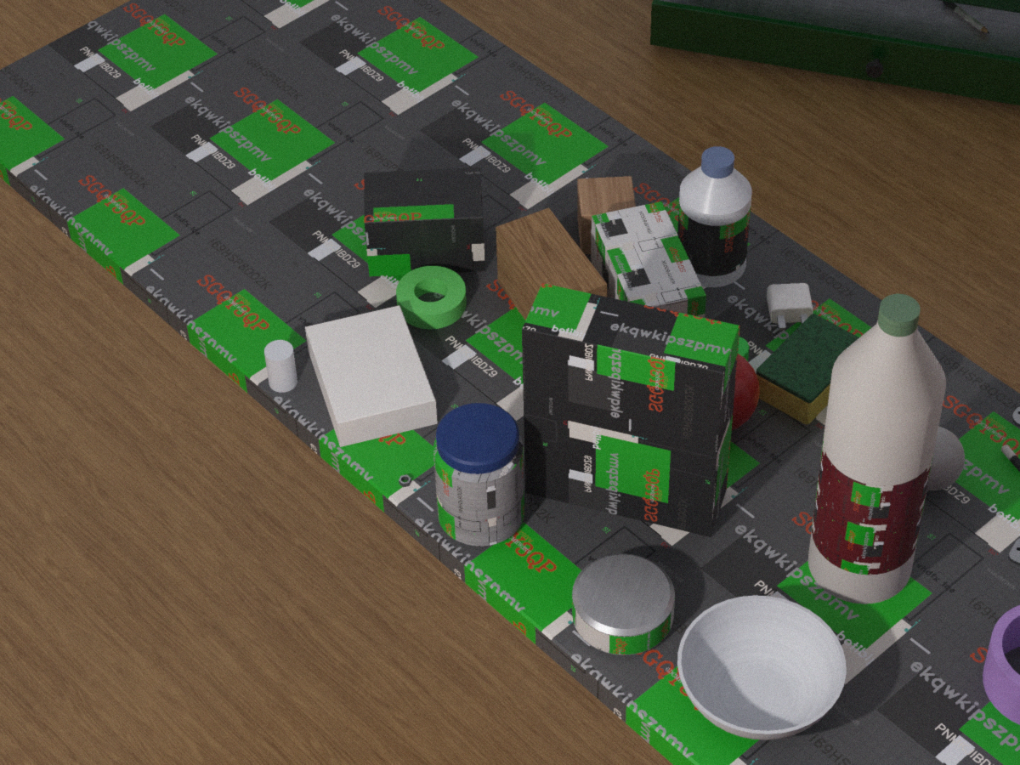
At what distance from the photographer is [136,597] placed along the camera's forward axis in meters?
2.870

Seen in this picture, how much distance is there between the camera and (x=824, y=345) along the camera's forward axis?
6.588ft

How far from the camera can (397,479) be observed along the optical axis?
6.422ft

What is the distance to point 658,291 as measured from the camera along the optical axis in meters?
2.002

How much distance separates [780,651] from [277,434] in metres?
1.365

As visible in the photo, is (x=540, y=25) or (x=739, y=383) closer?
(x=739, y=383)

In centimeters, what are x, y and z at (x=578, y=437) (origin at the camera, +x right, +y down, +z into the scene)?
(5.8, 4.6, 186.5)

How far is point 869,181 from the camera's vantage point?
11.084ft

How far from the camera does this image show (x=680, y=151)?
11.263ft

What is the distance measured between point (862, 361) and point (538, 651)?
119.5 cm

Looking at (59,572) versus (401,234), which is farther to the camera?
(59,572)

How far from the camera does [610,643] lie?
1.811 meters

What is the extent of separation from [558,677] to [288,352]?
2.959 ft

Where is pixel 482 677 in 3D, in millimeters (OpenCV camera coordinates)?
(-35, 371, 2774)

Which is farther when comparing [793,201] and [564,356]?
[793,201]

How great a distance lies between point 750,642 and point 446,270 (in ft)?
1.654

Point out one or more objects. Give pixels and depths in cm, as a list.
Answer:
- box [645, 260]: 202.9 cm

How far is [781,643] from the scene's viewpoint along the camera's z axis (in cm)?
181.2
